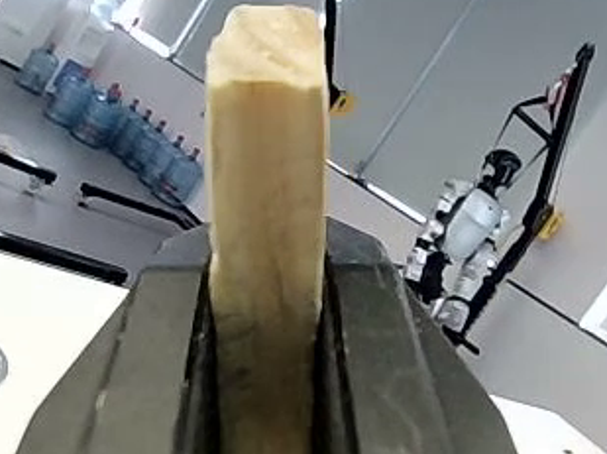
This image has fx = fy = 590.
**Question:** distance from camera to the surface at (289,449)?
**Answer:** approx. 3.0 inches

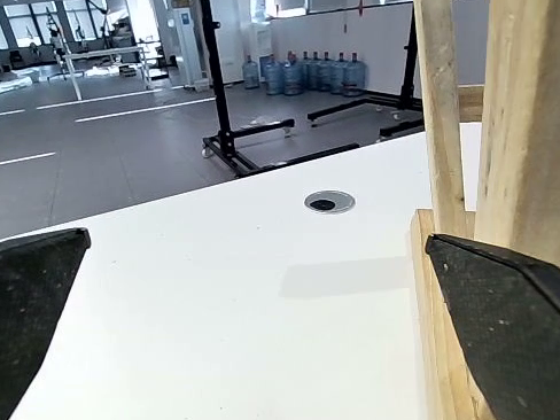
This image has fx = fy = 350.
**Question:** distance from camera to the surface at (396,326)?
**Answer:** approx. 10.0 inches

